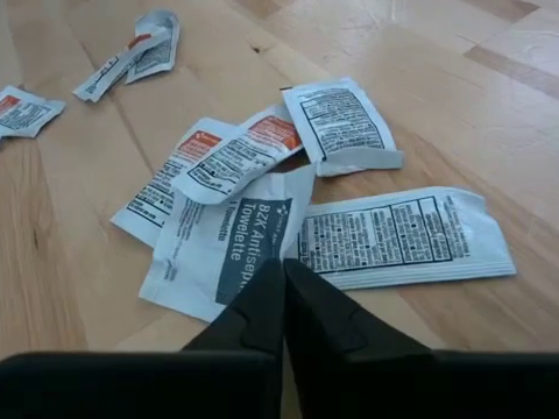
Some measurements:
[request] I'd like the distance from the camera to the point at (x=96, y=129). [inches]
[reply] About 7.1 in
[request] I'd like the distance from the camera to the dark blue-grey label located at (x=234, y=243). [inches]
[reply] About 4.8 in
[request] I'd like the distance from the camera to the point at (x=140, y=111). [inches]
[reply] About 7.2 in
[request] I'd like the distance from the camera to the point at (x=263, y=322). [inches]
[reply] About 2.7 in
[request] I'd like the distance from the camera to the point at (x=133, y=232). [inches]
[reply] About 5.2 in
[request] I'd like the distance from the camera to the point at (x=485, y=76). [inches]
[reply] About 6.0 in
